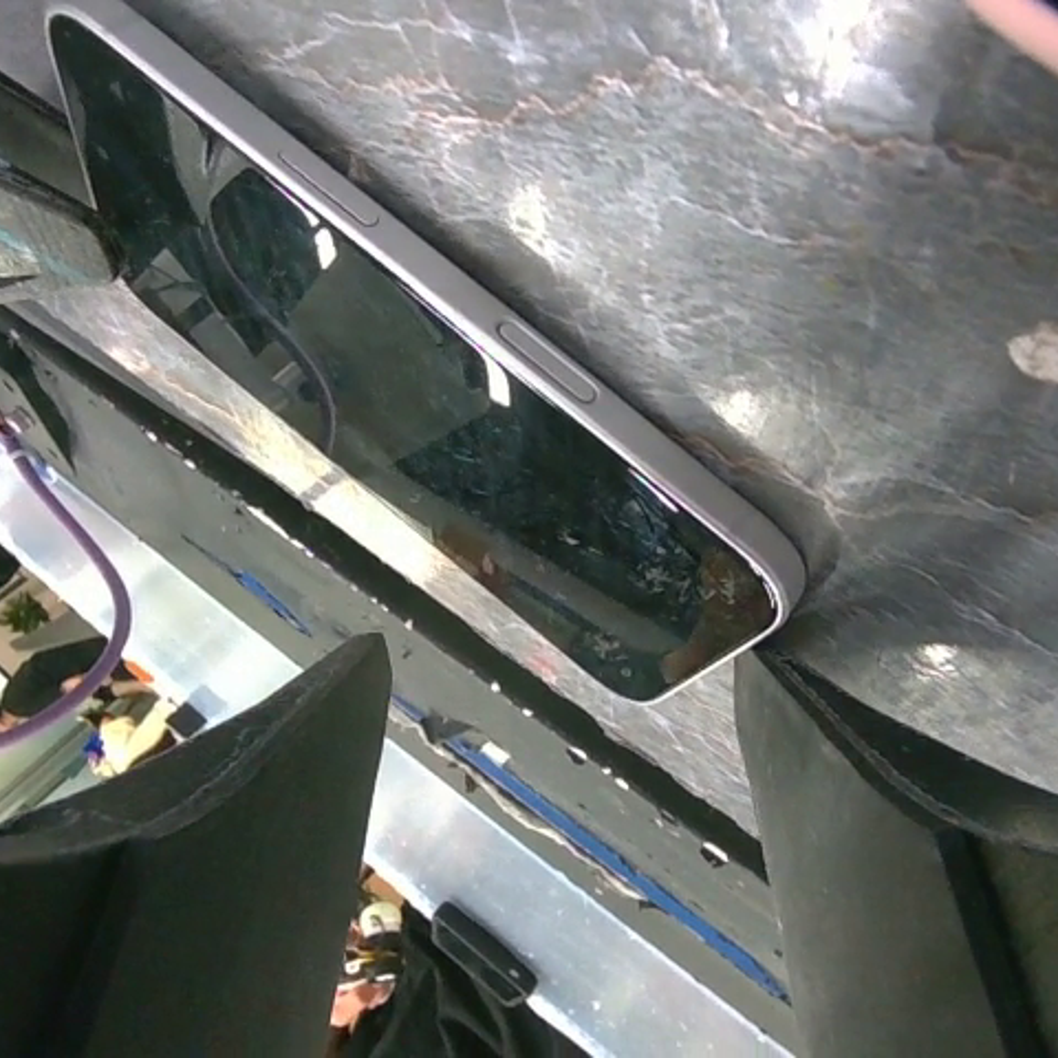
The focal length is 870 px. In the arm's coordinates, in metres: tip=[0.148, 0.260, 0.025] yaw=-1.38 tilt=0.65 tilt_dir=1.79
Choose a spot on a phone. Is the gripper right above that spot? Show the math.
Phone: at (594, 527)
Going straight down, the gripper lands at: (602, 606)
Error right in the image: about -0.002 m
Error up in the image: about 0.021 m
Image right, in the arm's axes = (cos(yaw), sin(yaw)) = (cos(-1.38), sin(-1.38)) = (0.190, -0.982)
Image up, in the arm's axes = (-sin(yaw), cos(yaw)) = (0.982, 0.190)
Move = error right * image right + error up * image up = -0.002 * (0.190, -0.982) + 0.021 * (0.982, 0.190) = (0.020, 0.006) m
New position = tip + move = (0.148, 0.260) + (0.020, 0.006) = (0.168, 0.266) m
Length of the move = sqrt(0.020^2 + 0.006^2) = 0.021 m
Lined up (within 0.02 m)? 0.021 >= 0.02, so no
